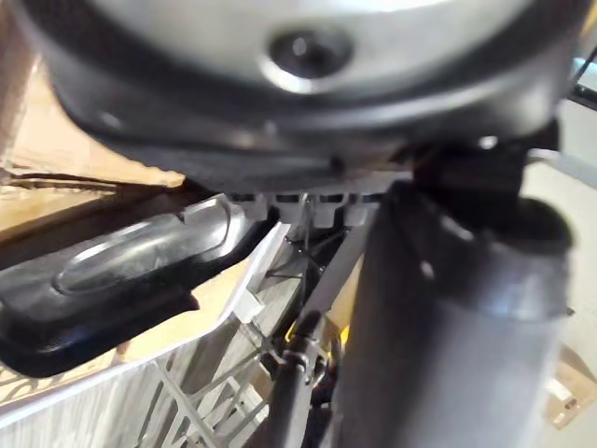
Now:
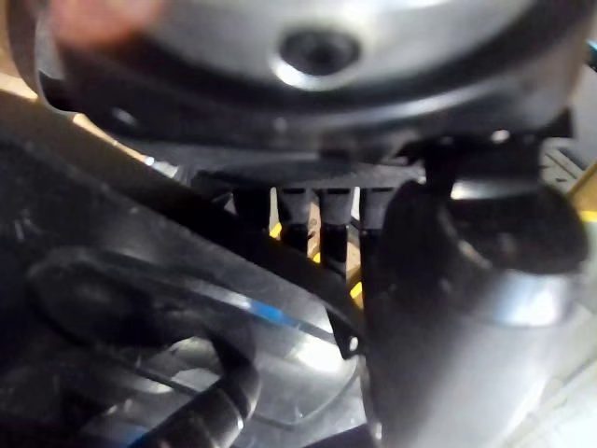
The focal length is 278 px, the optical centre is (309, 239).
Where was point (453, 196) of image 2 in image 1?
moved
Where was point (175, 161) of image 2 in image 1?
on the gripper
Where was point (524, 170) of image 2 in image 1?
on the gripper
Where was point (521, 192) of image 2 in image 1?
moved
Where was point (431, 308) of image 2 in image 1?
on the gripper
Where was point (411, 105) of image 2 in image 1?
moved
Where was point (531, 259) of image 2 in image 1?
on the gripper
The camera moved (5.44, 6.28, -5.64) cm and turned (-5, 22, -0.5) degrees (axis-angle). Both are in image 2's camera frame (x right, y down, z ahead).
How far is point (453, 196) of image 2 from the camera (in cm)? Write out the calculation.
In image 1: it moved, so can't triangulate
Depth: about 4.5 cm
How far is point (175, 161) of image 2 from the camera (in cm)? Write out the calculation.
In image 1: it moves with the camera, so can't triangulate
Depth: about 6.1 cm
